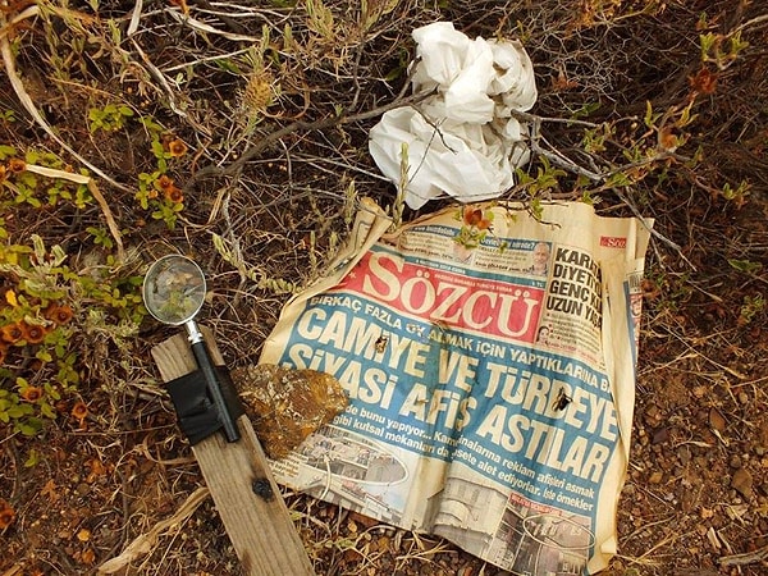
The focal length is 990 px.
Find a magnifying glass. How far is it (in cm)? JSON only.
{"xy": [179, 309], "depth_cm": 93.6}
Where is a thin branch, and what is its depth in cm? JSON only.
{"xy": [295, 128], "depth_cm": 97.0}
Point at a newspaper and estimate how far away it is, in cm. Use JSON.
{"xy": [479, 379], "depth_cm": 98.1}
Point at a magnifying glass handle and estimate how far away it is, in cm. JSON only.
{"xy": [211, 380], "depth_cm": 90.5}
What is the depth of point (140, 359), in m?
0.960
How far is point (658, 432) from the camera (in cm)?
99.4
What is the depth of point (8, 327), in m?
0.866
